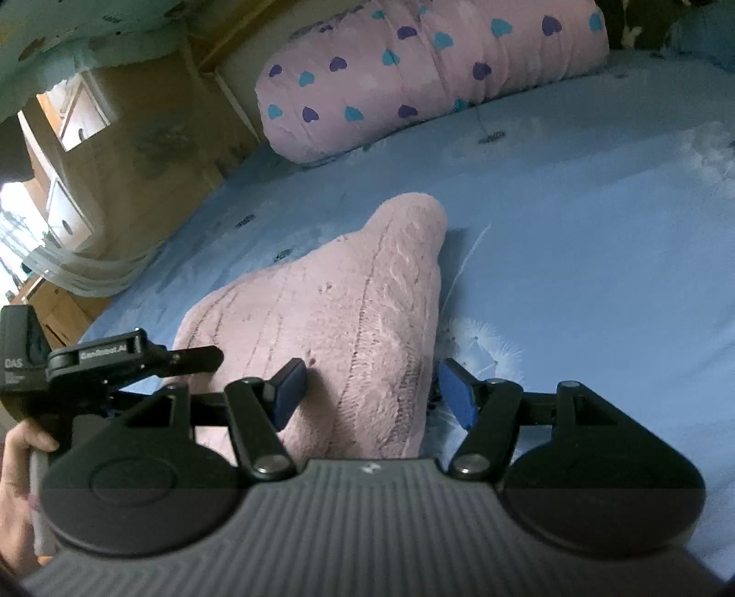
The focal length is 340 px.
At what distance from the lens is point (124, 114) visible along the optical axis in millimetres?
892

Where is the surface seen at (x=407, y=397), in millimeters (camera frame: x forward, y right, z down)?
(139, 15, 49)

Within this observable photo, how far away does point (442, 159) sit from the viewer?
49.0 centimetres

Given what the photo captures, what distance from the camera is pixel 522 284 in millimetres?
214

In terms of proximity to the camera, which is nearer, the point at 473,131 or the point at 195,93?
the point at 473,131

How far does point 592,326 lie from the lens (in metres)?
0.162

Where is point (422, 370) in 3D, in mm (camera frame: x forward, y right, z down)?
(150, 23, 41)

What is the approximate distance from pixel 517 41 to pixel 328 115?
45.2cm

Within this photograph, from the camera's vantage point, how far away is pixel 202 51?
1180 millimetres

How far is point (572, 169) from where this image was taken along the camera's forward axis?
0.288 metres

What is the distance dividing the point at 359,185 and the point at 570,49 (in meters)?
0.517

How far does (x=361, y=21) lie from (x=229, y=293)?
2.387 ft

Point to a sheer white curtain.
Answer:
(69, 271)

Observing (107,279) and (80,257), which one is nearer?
(80,257)

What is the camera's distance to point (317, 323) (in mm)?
176

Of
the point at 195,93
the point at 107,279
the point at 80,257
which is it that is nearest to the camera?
the point at 80,257

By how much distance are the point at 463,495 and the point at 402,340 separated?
0.349 feet

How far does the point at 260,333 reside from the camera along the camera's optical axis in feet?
0.643
